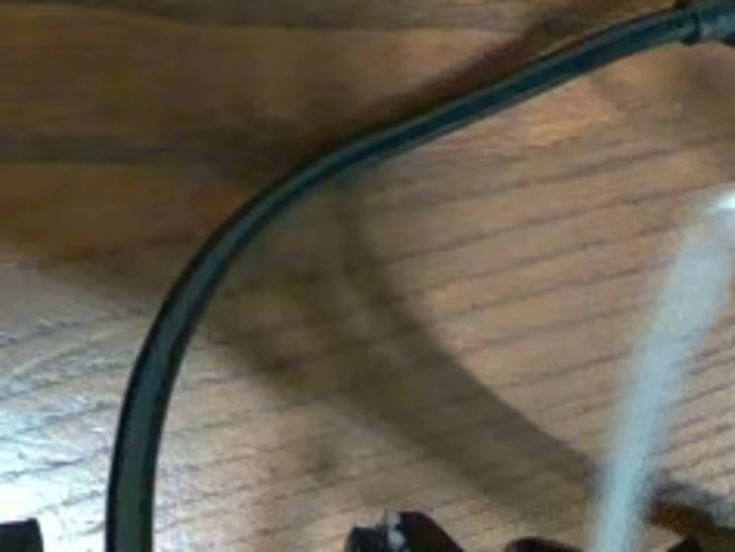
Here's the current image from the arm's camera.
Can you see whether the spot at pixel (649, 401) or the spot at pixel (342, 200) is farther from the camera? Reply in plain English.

Looks like the spot at pixel (649, 401).

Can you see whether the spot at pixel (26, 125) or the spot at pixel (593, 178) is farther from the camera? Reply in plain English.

Looks like the spot at pixel (593, 178).

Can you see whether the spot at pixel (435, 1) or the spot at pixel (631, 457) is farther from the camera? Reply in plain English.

Looks like the spot at pixel (631, 457).

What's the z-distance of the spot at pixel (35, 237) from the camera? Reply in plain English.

Depth: 114 millimetres.

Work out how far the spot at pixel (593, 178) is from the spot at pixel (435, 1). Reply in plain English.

About 37 millimetres apart.

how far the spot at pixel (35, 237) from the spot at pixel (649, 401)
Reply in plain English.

It's about 101 millimetres.

